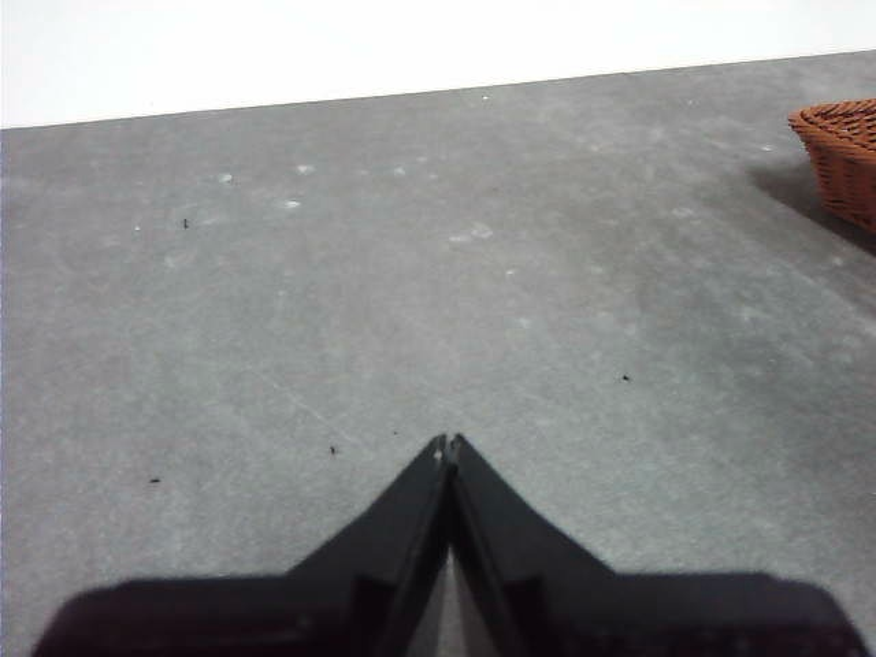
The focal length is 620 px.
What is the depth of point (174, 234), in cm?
43.8
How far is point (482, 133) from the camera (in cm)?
60.7
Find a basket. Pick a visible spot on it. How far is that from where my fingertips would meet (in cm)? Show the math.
Where the fingertips would meet: at (447, 455), depth ≈ 13.3 cm
Basket: at (842, 152), depth ≈ 40.6 cm
Ahead = object depth − fingertip depth = 40.6 − 13.3 = 27.3 cm
Right of the fingertips ≈ 25.6 cm
Down from the fingertips ≈ -14.2 cm
Total distance = √(ahead² + right² + down²) = √(27.3² + 25.6² + (-14.2)²) = 40.0 cm
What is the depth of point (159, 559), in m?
0.230
